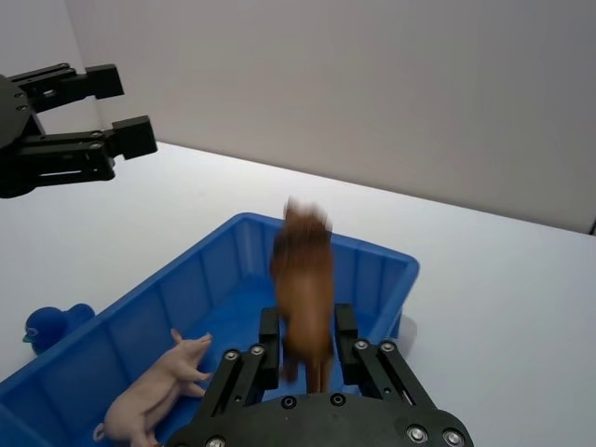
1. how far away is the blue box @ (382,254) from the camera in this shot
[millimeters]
292 millimeters
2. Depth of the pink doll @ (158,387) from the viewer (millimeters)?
231 millimeters
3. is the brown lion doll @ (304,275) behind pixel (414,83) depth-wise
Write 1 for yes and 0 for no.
0
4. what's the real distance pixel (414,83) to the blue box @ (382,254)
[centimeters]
27.0 centimeters
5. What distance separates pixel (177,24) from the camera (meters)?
0.575 meters
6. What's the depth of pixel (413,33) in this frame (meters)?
0.433 meters
